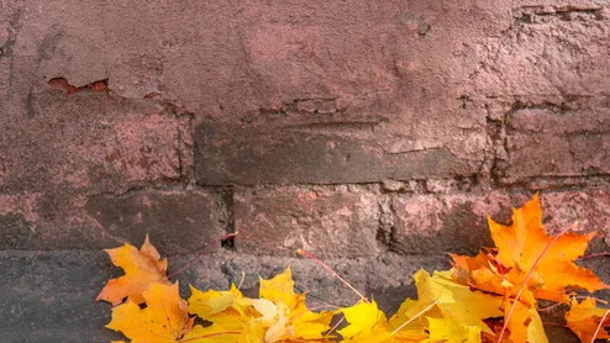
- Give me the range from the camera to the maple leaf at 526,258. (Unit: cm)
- Roughly 91.2 centimeters from the viewpoint.
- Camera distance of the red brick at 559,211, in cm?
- 97.0 centimeters.
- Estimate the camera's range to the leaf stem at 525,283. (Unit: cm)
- Close to 87.9 centimeters.
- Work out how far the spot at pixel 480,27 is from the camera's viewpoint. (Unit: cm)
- Looks like 92.2 centimeters.
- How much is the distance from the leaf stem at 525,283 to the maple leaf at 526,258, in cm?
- Looks like 3.9 centimeters.
